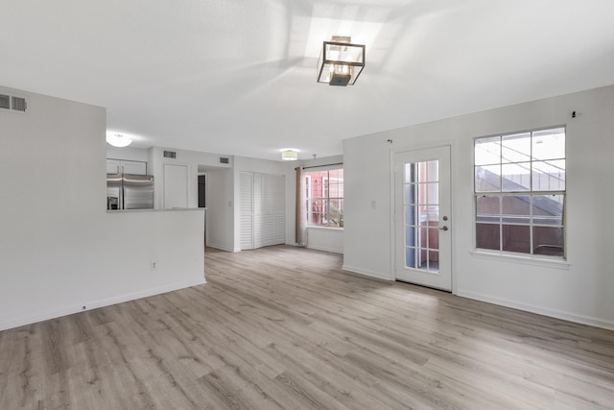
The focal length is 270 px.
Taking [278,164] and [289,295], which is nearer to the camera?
[289,295]

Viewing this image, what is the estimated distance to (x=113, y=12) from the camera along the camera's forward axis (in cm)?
168

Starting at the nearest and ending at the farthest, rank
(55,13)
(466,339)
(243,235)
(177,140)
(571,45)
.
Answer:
(55,13), (571,45), (466,339), (177,140), (243,235)

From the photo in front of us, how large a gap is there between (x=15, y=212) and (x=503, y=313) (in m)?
5.44

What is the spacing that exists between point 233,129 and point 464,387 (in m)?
4.19

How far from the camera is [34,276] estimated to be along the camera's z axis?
287 cm

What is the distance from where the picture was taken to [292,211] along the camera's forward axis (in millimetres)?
8016

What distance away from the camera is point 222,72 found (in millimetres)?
2443

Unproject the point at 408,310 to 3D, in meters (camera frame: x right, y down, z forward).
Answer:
(1.21, 1.26, 3.20)

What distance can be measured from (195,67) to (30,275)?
2.80m

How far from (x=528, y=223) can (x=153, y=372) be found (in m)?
4.21

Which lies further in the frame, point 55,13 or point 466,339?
point 466,339

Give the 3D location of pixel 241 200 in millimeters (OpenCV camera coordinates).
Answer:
(-1721, -126, 7016)

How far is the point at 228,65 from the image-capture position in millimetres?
2326

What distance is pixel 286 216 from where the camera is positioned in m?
8.06

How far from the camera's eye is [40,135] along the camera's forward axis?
2916 mm

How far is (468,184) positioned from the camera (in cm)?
360

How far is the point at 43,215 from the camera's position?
2922 mm

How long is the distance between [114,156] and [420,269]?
6.30 metres

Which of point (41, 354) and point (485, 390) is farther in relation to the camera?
point (41, 354)

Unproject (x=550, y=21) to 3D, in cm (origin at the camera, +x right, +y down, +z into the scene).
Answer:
(159, -120, 176)

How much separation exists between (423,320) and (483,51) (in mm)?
2611

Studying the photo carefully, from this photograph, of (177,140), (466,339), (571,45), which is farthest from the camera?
(177,140)
